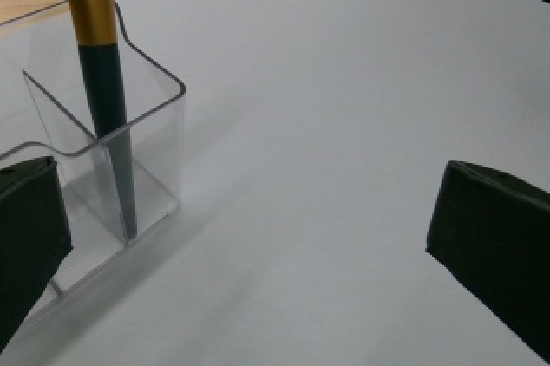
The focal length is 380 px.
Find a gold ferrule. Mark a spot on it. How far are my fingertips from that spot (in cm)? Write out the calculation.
Where the fingertips would meet: pixel (244, 191), depth ~ 10.8 cm
Gold ferrule: pixel (92, 28), depth ~ 15.0 cm
Ahead = object depth - fingertip depth = 15.0 - 10.8 = 4.2 cm
Right of the fingertips ~ -5.9 cm
Down from the fingertips ~ -6.7 cm
Distance = sqrt(ahead**2 + right**2 + down**2) = sqrt(4.2**2 + (-5.9)**2 + (-6.7)**2) = 9.9 cm
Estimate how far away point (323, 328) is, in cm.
19.4
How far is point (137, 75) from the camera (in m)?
0.170
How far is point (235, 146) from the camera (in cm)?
25.8
